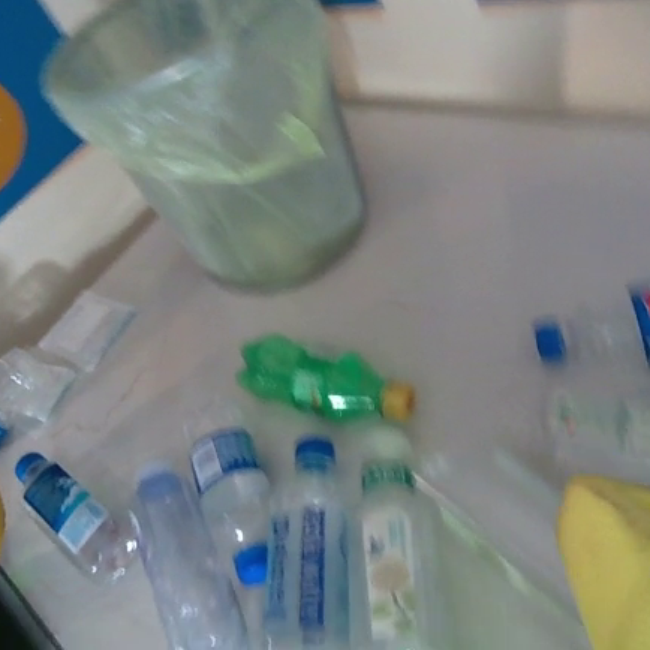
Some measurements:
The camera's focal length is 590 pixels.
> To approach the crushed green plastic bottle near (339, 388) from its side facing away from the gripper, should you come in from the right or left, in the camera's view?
right
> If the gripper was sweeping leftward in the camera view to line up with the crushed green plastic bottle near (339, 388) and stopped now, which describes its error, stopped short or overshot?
overshot
